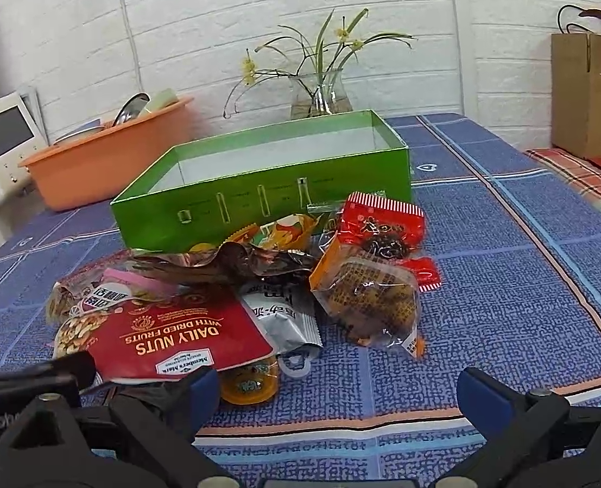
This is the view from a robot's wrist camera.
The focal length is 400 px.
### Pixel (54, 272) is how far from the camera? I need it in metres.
Estimated at 0.419 m.

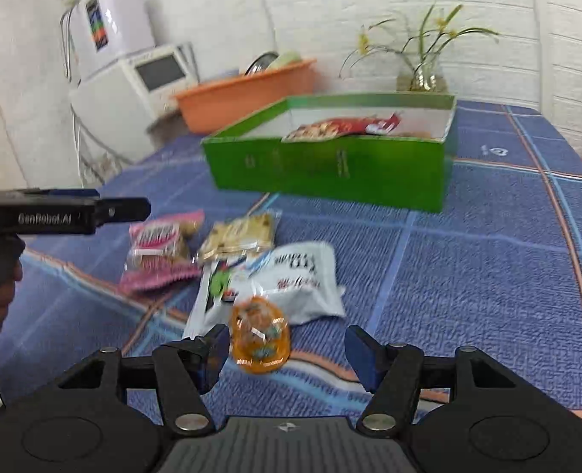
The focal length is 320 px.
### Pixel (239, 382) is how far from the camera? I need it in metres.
Estimated at 0.170 m.

